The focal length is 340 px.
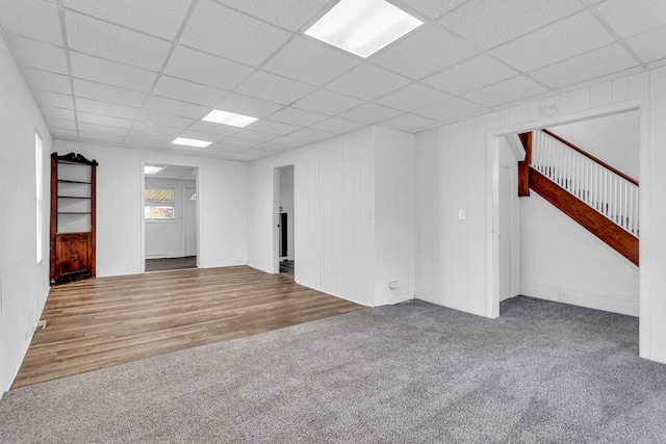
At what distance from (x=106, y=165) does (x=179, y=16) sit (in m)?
5.32

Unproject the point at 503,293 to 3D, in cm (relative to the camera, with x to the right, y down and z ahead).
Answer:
(243, 102, 489)

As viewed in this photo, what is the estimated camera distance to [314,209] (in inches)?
226

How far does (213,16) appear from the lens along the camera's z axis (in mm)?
2123

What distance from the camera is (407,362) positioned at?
2.81 meters

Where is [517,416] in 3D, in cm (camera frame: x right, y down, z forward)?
(111, 117, 205)

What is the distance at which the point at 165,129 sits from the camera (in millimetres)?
5012

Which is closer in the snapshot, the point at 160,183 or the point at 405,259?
the point at 405,259

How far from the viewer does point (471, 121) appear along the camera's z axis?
4215 mm

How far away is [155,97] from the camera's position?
11.9ft

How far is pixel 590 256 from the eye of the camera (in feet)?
14.9

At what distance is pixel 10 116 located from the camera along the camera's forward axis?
2615 mm

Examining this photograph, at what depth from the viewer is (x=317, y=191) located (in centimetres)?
566

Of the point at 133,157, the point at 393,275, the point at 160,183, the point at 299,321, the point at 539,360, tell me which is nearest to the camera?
the point at 539,360

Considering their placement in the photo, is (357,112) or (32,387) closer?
(32,387)

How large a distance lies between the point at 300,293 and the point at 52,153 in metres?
4.64

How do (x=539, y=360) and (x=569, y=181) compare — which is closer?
(x=539, y=360)

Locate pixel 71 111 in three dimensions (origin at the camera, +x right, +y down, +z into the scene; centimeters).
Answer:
(-319, -134, 418)

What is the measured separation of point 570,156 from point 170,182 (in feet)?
31.0

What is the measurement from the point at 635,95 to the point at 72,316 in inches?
242

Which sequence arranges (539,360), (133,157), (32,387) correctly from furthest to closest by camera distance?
(133,157)
(539,360)
(32,387)

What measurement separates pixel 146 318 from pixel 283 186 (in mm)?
5619

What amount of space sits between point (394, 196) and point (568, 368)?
109 inches
